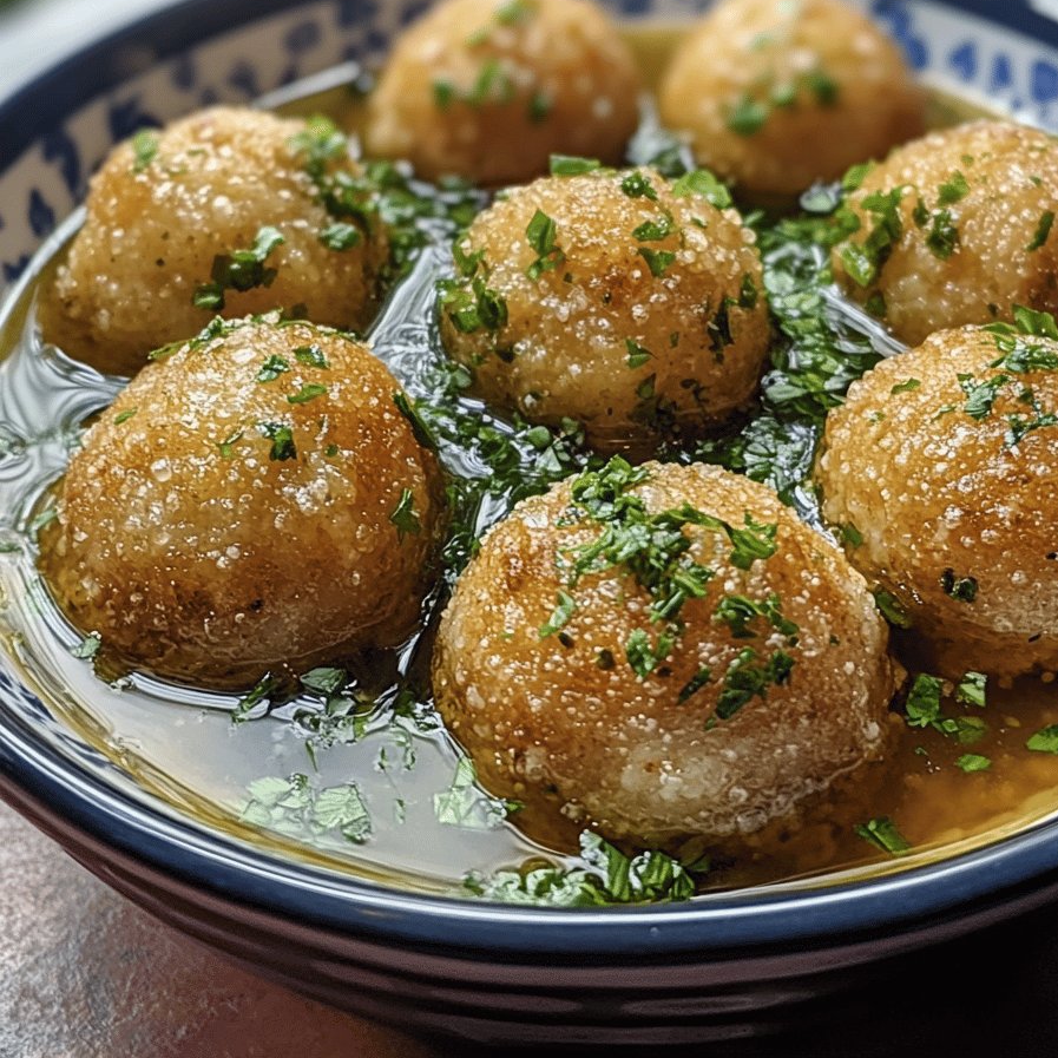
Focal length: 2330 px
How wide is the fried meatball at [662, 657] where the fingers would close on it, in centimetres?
Something like 5.0 centimetres.
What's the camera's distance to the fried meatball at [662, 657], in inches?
Its depth is about 9.9 inches.
